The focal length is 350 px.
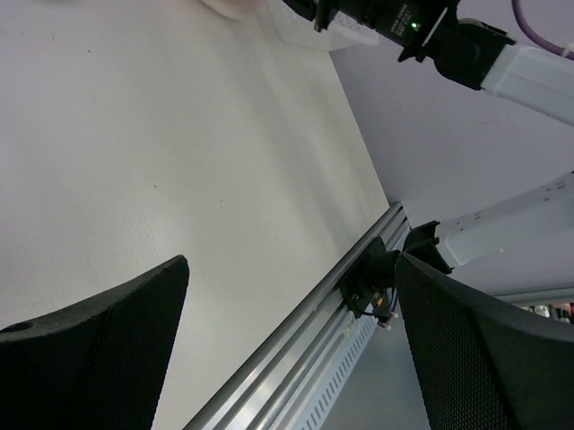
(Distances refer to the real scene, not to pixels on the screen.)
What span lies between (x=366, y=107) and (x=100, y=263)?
70.6 cm

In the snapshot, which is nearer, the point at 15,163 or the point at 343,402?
the point at 15,163

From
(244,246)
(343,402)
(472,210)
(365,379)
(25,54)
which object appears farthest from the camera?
(472,210)

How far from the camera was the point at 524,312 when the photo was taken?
0.284 feet

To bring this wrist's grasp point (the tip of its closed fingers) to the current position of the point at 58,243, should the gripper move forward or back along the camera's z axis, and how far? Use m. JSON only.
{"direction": "forward", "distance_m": 0.116}

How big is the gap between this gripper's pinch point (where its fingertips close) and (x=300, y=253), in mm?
357

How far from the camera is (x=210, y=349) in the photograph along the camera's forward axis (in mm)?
348

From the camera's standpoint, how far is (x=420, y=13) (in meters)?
0.37

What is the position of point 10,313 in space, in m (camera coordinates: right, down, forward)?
(-0.188, 0.065, 0.232)

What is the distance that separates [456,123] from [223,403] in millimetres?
703

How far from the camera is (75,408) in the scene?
7.4 cm

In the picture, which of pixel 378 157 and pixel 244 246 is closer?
pixel 244 246

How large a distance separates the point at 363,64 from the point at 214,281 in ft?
2.12

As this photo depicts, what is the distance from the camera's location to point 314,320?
19.37 inches

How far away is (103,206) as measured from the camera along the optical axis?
0.981ft

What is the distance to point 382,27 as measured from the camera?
39.3 centimetres

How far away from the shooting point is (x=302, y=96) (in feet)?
2.06

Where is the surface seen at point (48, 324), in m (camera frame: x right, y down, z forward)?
(-0.054, 0.024, 0.077)

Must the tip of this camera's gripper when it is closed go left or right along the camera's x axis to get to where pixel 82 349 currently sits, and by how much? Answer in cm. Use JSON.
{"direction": "left", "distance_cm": 4.4}

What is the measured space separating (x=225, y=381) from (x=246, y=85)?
38.5 cm

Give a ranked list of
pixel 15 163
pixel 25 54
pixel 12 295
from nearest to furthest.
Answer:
pixel 12 295 → pixel 15 163 → pixel 25 54

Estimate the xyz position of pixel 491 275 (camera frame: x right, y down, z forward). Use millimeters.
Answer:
(485, 143, 846)

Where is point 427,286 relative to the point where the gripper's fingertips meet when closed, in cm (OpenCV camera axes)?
(4.5, 0.4, -3.7)

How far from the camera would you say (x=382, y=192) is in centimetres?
81.6

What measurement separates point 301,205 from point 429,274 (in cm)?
42.7

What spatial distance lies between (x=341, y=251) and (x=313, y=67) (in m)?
0.37
